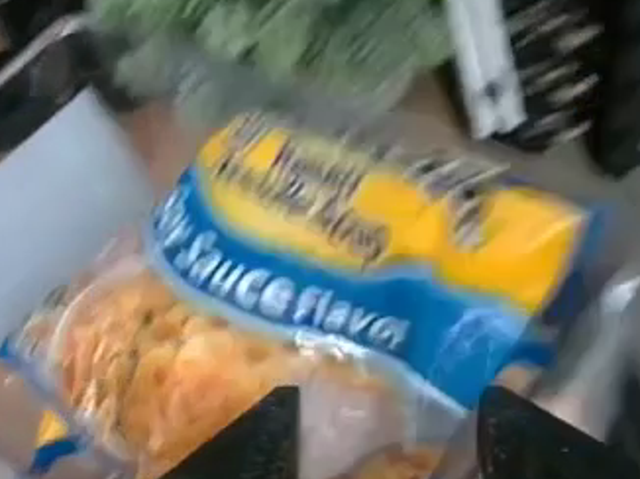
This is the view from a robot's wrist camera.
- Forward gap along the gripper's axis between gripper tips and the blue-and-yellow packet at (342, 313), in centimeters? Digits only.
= 3.0
